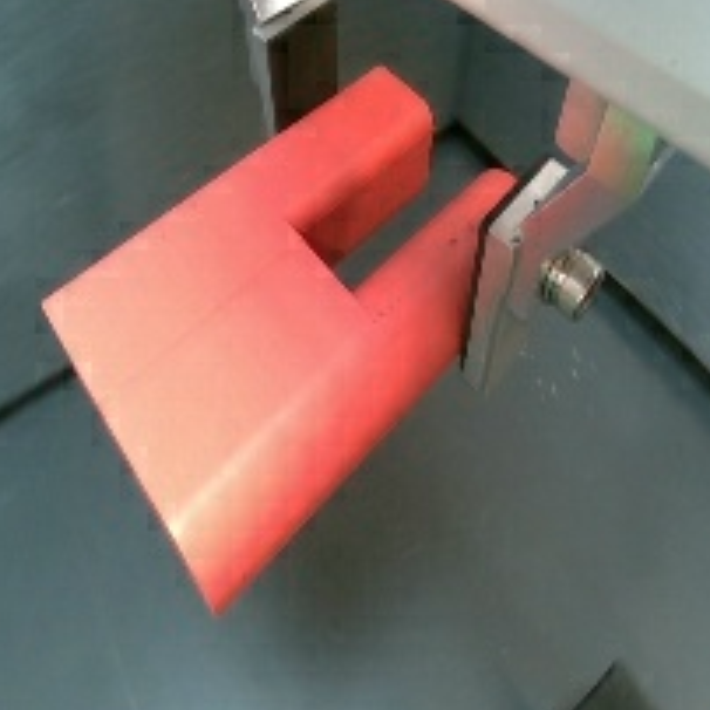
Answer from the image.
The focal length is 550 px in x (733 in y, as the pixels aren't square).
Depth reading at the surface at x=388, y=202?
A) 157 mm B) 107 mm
A
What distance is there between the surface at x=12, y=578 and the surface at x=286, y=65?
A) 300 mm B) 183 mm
B
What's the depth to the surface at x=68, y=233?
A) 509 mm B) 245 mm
B
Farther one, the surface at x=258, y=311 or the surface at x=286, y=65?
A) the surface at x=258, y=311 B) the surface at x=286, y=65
B
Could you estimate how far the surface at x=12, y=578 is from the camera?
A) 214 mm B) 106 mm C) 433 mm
A
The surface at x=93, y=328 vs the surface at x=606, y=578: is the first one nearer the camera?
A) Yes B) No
A
